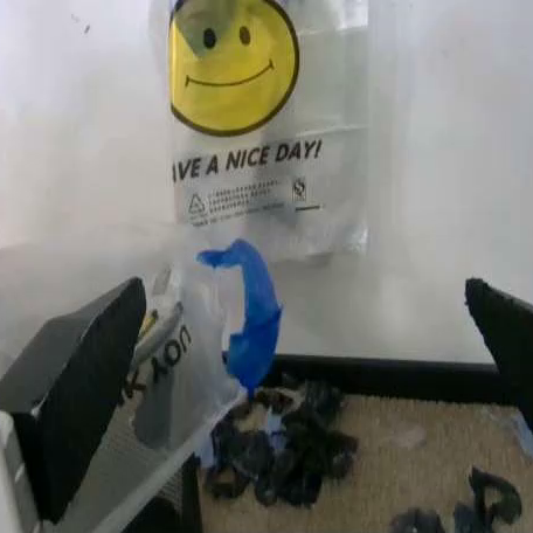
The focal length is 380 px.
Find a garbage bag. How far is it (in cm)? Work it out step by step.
Position in the image: (257, 117)
Opposite edges: (171, 130), (367, 130)
Size in the image = 367 − 171 = 196 px
Physical size ≈ 22.2 cm
Distance = focal length × physical size ÷ size in the image = 380 × 22.2 ÷ 196 = 43.0 cm
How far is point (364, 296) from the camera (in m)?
0.533
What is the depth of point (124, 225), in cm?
61.5
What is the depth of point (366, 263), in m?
0.514
